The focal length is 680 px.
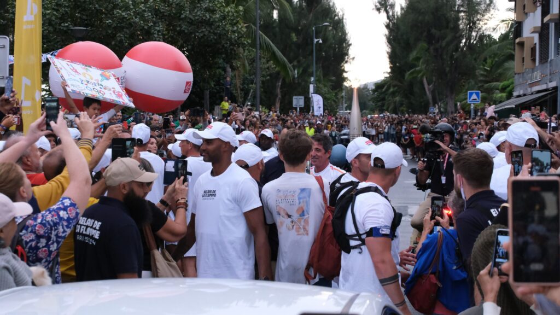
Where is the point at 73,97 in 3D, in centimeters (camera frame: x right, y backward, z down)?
(-209, -682, -61)

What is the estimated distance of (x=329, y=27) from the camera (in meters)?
64.0

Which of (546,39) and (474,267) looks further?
(546,39)

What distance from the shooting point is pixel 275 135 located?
21.1 meters

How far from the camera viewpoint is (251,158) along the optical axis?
685cm

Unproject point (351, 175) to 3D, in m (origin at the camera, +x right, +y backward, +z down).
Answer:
(0.61, -5.72, 0.15)

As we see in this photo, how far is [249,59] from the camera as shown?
40.7 meters

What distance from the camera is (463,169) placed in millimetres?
4367

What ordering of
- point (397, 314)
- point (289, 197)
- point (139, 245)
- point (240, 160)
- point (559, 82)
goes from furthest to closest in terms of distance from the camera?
point (559, 82) → point (240, 160) → point (289, 197) → point (139, 245) → point (397, 314)

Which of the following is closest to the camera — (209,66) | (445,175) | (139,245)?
(139,245)

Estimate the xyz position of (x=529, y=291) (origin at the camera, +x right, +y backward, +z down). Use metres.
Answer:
(0.75, -2.02, 0.40)

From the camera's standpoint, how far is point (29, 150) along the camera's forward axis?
16.5 ft

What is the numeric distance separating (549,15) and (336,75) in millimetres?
41215

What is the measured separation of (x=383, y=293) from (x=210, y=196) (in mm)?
1566

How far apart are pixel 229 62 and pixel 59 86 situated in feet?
54.4

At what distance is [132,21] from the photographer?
774 inches

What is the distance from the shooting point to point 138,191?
4.23m

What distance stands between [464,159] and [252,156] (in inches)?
115

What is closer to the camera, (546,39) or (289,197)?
(289,197)

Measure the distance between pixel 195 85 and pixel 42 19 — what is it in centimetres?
1145

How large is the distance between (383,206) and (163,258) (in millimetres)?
1572

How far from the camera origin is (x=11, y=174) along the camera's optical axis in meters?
3.53

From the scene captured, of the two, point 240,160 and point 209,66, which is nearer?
point 240,160
